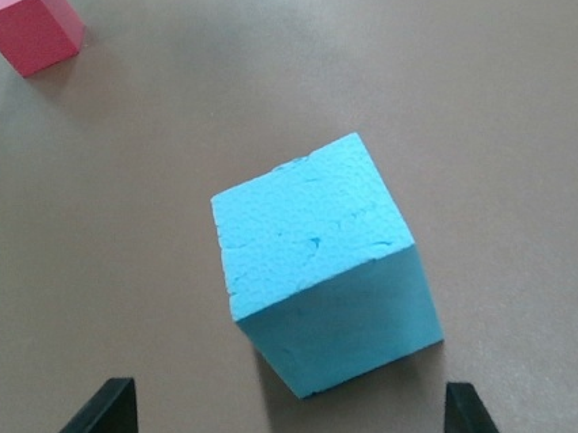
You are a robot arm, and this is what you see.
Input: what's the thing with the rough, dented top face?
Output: a blue foam-like cube
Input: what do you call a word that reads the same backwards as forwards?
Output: It's called a palindrome.
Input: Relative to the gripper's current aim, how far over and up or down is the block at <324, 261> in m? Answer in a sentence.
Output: It needs 0.009 metres right and 0.041 metres up.
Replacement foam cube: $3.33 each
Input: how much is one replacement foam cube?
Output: A replacement foam cube costs $3.33.
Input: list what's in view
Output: blue cube, pinkish-red block, two dark gripper tips
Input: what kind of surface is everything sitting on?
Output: It's a plain, smooth grey-brown surface.
